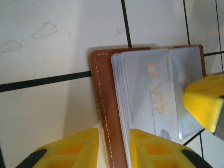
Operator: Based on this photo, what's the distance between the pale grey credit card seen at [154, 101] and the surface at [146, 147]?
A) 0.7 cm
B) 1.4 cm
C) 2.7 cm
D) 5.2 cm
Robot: D
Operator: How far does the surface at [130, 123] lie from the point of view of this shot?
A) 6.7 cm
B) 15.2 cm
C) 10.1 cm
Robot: C
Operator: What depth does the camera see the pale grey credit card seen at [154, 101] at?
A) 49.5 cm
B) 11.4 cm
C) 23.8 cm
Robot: B
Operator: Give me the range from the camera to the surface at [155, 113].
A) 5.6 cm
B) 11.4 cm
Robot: B
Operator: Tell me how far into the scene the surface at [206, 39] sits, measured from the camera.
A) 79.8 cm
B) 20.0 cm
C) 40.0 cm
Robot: B
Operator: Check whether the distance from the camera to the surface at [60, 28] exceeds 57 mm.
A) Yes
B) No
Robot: A
